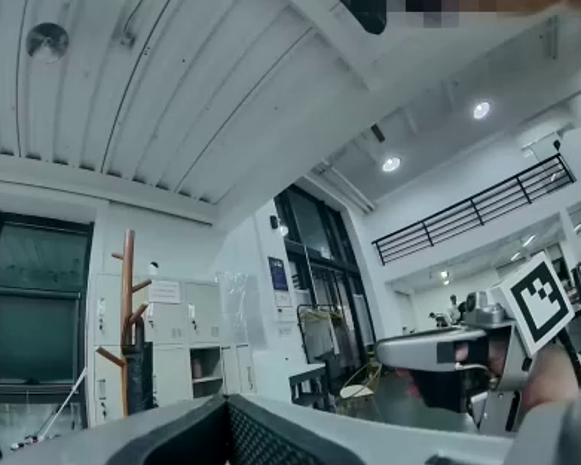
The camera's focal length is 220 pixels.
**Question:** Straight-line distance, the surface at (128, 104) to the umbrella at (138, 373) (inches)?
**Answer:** 67.0 inches.

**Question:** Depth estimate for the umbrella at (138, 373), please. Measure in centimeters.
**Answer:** 37.0 centimeters.

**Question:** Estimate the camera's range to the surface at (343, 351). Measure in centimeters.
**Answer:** 292.4 centimeters.

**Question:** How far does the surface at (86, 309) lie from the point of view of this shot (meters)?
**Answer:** 1.147 meters.

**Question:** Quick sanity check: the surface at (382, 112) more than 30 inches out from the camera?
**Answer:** Yes.

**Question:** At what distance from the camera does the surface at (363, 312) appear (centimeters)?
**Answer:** 552.0 centimeters.

